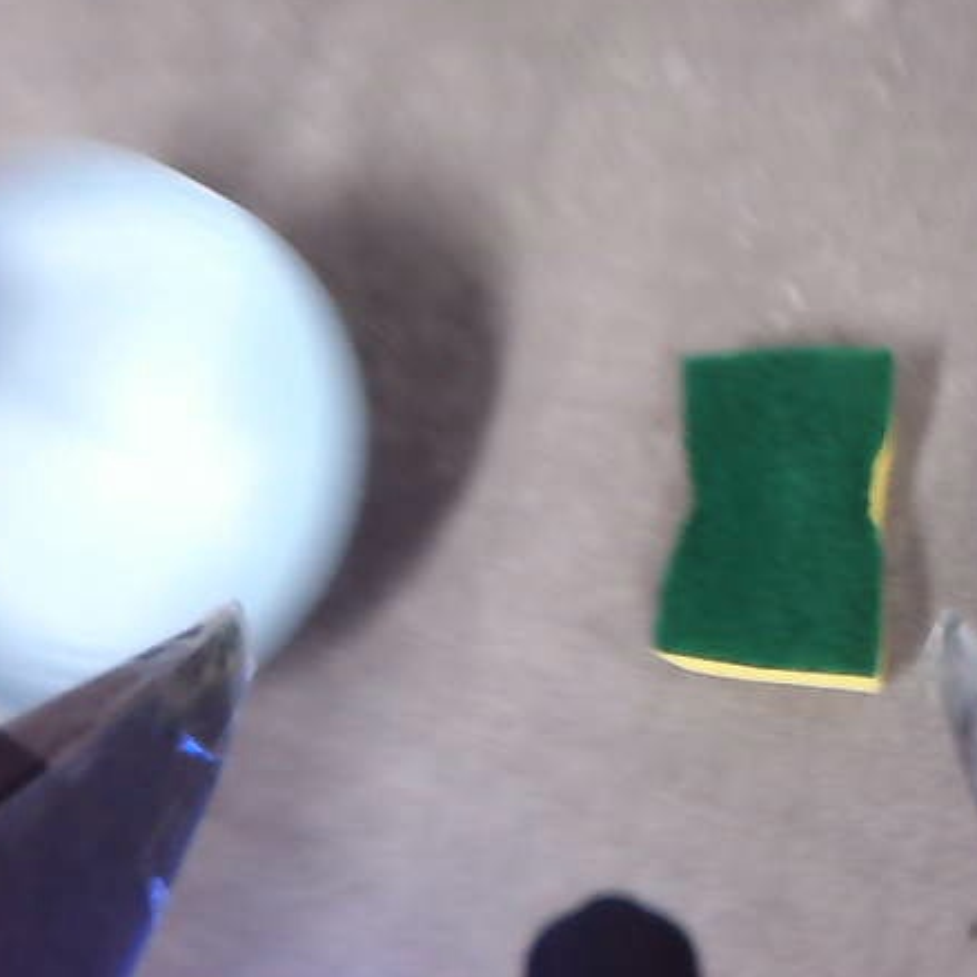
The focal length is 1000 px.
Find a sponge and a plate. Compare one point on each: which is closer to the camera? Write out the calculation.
Sponge: pixel (780, 512), depth ~ 29.7 cm
Plate: pixel (92, 417), depth ~ 40.1 cm
Compare the depths: 29.7 < 40.1
Answer: sponge
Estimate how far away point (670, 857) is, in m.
0.308
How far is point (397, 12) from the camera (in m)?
0.469
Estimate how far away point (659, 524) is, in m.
0.344
